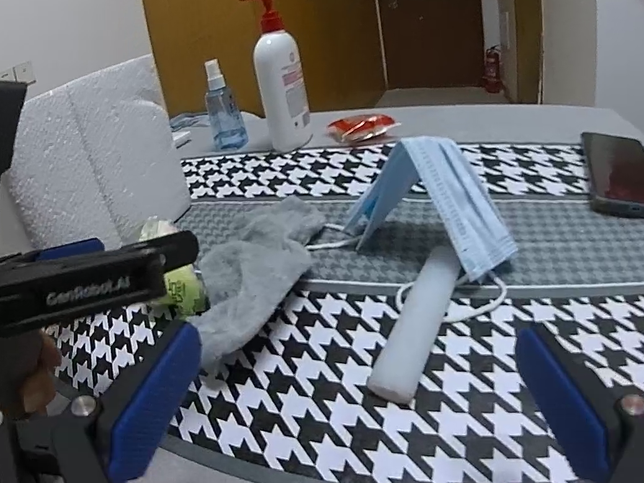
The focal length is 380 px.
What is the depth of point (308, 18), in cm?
188.9
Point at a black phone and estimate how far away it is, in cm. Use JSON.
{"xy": [626, 185], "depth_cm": 26.9}
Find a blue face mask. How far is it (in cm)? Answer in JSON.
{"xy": [481, 241], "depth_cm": 21.8}
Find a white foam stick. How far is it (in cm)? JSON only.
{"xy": [399, 367], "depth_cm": 16.6}
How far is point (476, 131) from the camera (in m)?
0.444
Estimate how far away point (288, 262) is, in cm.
23.4
